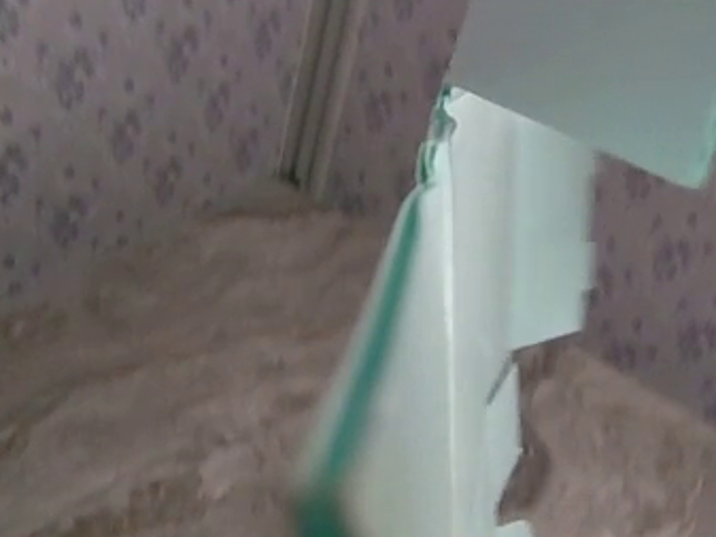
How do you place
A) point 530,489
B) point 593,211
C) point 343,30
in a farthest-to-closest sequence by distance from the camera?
point 343,30 → point 593,211 → point 530,489

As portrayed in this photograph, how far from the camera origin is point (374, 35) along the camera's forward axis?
88.3 centimetres

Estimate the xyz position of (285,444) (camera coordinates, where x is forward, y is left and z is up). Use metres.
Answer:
(0.620, 0.052, -0.130)

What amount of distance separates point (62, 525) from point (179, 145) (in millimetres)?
392

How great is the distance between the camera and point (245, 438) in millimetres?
618

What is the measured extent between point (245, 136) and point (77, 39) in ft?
0.854

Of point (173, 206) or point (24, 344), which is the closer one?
point (24, 344)

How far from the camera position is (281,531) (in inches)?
21.94

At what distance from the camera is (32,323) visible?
2.198ft

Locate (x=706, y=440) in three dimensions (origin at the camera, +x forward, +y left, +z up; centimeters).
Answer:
(72.7, -31.5, -15.6)

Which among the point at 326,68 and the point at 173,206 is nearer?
the point at 173,206

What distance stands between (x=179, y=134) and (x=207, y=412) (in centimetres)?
29.1

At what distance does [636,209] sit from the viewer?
2.573 feet

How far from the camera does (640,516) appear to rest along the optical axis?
0.634m

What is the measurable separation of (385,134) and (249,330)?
311 mm

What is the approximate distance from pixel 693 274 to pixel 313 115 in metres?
0.443

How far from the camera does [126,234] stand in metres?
0.803

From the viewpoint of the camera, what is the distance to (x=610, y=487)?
0.654m

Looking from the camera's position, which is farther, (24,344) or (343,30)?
(343,30)

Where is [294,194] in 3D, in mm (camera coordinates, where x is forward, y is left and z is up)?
(923, 68, 81)

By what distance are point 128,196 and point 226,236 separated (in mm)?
99

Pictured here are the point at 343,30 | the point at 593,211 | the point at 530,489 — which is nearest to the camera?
the point at 530,489

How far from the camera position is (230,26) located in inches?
30.96
